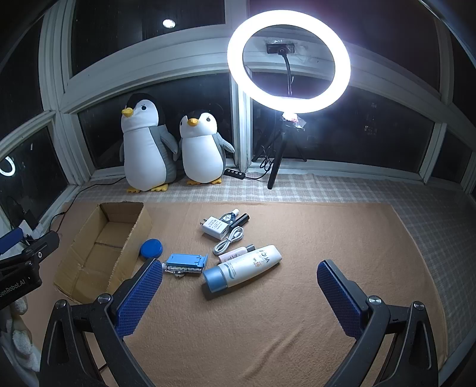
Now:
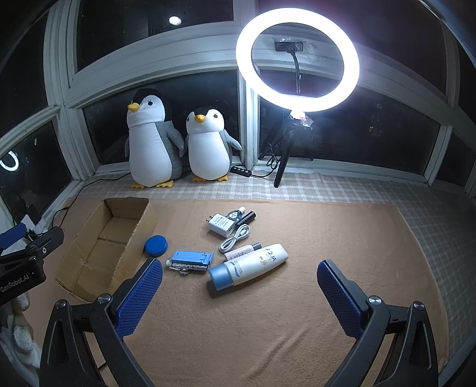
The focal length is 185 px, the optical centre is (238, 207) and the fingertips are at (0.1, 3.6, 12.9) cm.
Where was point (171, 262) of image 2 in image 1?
[166, 265]
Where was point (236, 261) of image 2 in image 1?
[230, 263]
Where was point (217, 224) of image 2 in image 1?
[211, 226]
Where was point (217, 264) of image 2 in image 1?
[212, 267]
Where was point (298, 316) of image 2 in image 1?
[293, 316]
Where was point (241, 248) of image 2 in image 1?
[234, 250]
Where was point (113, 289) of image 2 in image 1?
[112, 290]
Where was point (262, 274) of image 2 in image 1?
[256, 275]
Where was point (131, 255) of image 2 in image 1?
[127, 259]
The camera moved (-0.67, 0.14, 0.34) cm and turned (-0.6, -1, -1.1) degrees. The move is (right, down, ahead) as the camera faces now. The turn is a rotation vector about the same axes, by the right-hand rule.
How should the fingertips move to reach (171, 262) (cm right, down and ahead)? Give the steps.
Match in image 1: (166, 265)
Lens distortion: small
Corrected for the turn = (166, 265) rotated by (0.6, 1, 1.1) degrees = (169, 261)
Disparity in x = 169 − 171 = -2 px, too small to triangulate
Estimated depth ≈ 32.0 cm
Right of the camera ≈ -12.6 cm
Down from the camera ≈ 10.4 cm
Offset = (right, down, depth) − fingertips = (-12.6, 10.4, 32.0) − (0.1, 3.6, 12.9) = (-12.7, 6.8, 19.1) cm
If I closed now, would that point be between the fingertips? no
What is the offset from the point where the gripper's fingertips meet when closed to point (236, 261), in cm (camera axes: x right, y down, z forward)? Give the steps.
Match in image 1: (230, 263)
Lens distortion: small
Corrected for the turn = (230, 263) rotated by (0.6, 1, 1.1) degrees = (232, 261)
Disparity in x = 232 − 236 = -4 px, too small to triangulate
Estimated depth ≈ 30.2 cm
Right of the camera ≈ -0.4 cm
Down from the camera ≈ 9.2 cm
Offset = (right, down, depth) − fingertips = (-0.4, 9.2, 30.2) − (0.1, 3.6, 12.9) = (-0.5, 5.6, 17.3) cm
If I closed now, would that point be between the fingertips? no
